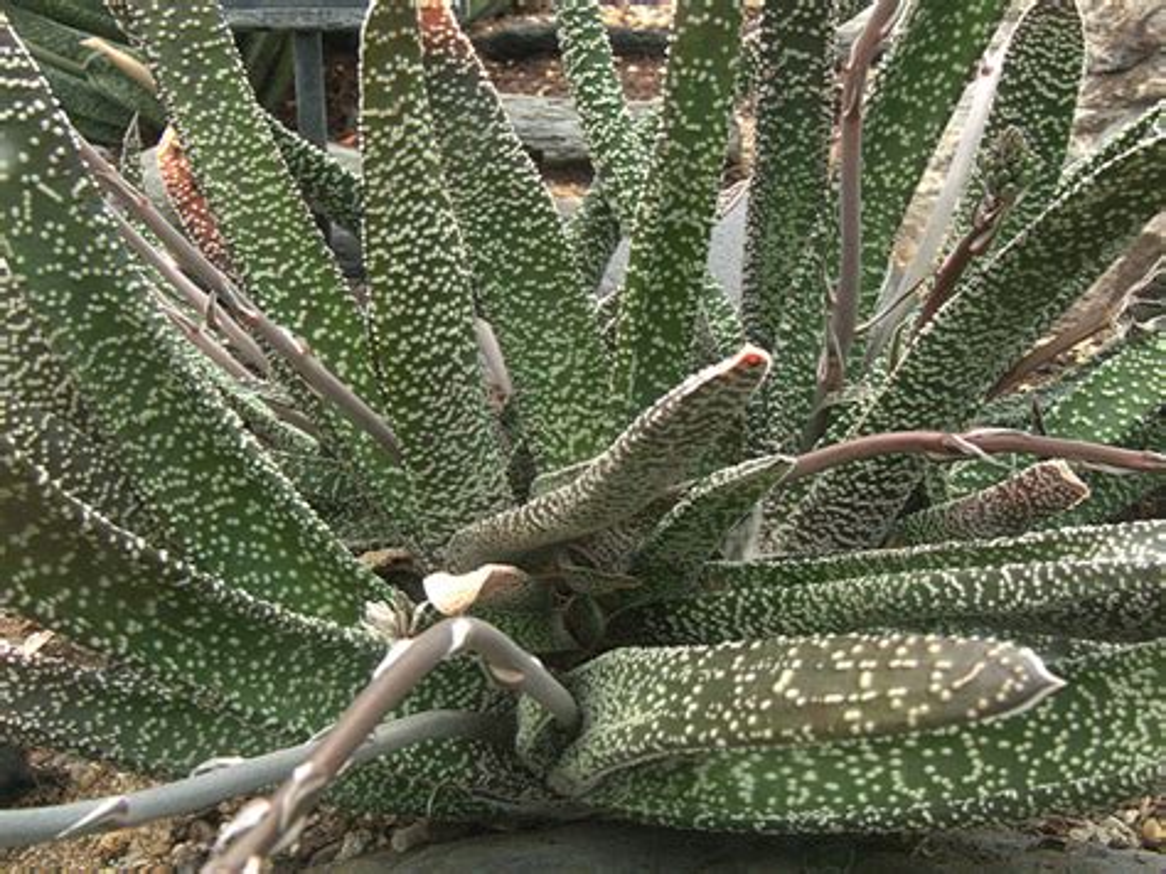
What's the distance from my viewpoint to the thin branch located at (940, 203) (inches)? The thin branch located at (940, 203) is at a depth of 48.9in.
Please estimate how far the white speckled leaf located at (928, 766) lies from the spot at (308, 464). [inches] From the white speckled leaf located at (928, 766) to the spot at (308, 464) it is 17.1in.
Find the difference in distance from the camera, the bare woody stalk located at (234, 304) versus the white speckled leaf located at (928, 766). [inches] Along the optical axis, the bare woody stalk located at (234, 304) is offset behind the white speckled leaf located at (928, 766) by 6.4in.
Does the green leaf located at (781, 700) or the spot at (507, 158) sit farther from the camera? Of the green leaf located at (781, 700) and the spot at (507, 158), the camera is farther from the spot at (507, 158).
Work out which of the spot at (1017, 752) and the spot at (308, 464) is closer to the camera. The spot at (1017, 752) and the spot at (308, 464) differ in depth, and the closer of them is the spot at (1017, 752).
camera to the spot at (1088, 417) distance pls
[inches] The spot at (1088, 417) appears at a camera distance of 49.7in.
